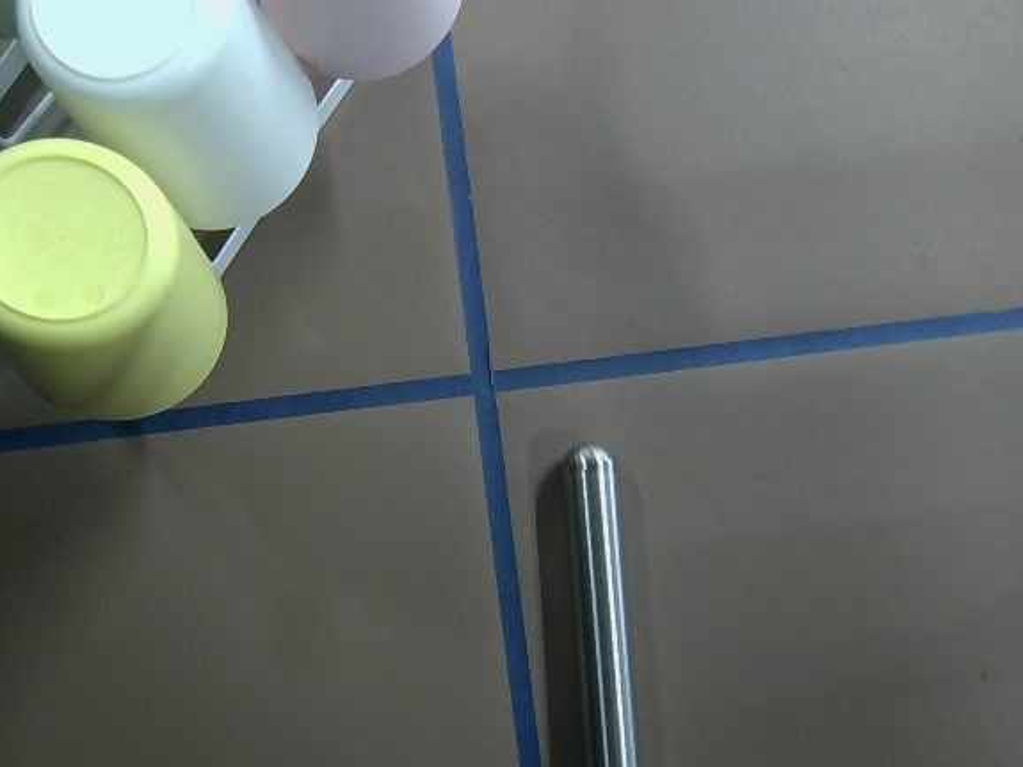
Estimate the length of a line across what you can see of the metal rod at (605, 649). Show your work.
True span ≈ 1.9 cm
Endpoints: (584, 651), (628, 648)
Span in the image = √((628 − 584)² + (651 − 648)²) = 44 px
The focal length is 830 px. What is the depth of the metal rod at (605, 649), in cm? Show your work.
Distance = focal length × true span ÷ span in the image = 830 × 1.9 ÷ 44 = 35.8 cm
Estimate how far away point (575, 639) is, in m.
0.364
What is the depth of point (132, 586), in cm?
36.7
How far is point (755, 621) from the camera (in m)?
0.369
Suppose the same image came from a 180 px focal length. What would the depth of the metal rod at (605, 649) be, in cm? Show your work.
Distance = focal length × true span ÷ span in the image = 180 × 1.9 ÷ 44 = 7.8 cm
